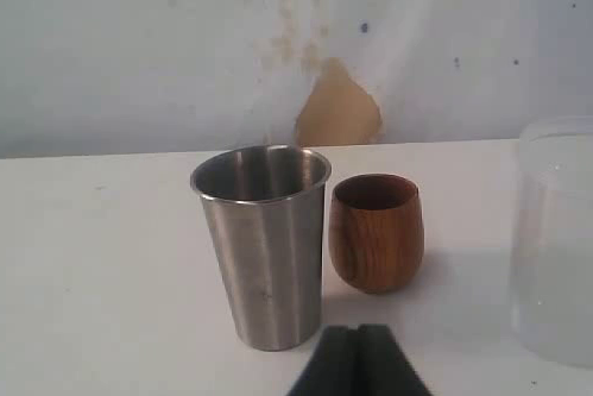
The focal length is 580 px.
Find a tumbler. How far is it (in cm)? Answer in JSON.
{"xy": [265, 246], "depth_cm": 35.0}
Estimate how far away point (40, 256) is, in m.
0.53
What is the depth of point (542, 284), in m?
0.37
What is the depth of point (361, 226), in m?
0.43
